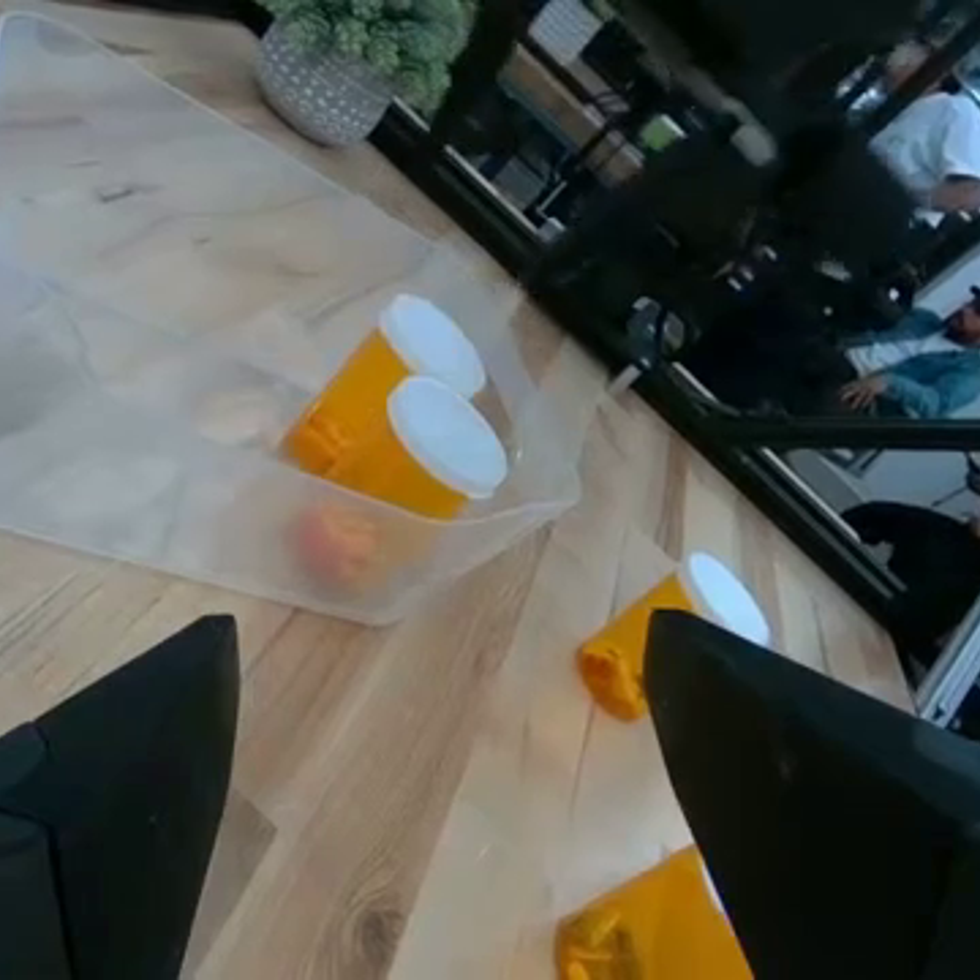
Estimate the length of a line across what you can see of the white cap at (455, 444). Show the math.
Real size ≈ 4.4 cm
Opposite edges: (397, 386), (497, 486)
Size in pixels = √((497 − 397)² + (486 − 386)²) = 141 px
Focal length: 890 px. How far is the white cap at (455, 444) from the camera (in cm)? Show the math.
Distance from the camera = focal length × real size ÷ size in pixels = 890 × 4.4 ÷ 141 = 27.8 cm
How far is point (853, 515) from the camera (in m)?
0.770
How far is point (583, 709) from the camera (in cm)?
36.1
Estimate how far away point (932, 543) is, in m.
0.734
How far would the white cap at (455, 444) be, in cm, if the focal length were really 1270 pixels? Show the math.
Distance from the camera = focal length × real size ÷ size in pixels = 1270 × 4.4 ÷ 141 = 39.6 cm
